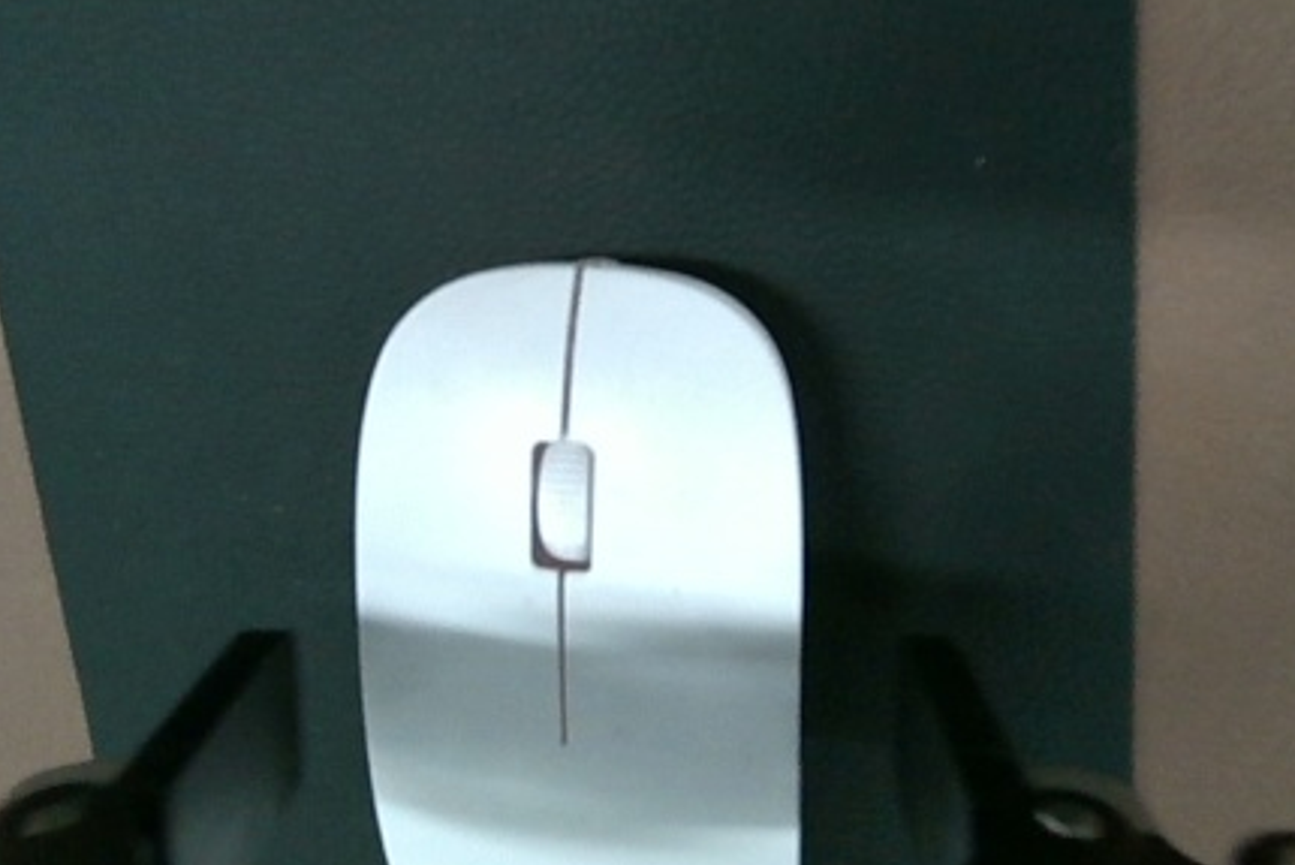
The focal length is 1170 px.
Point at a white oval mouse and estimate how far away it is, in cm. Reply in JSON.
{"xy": [576, 441], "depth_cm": 13.6}
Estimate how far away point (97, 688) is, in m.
0.19
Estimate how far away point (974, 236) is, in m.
0.14
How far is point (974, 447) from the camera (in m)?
0.15
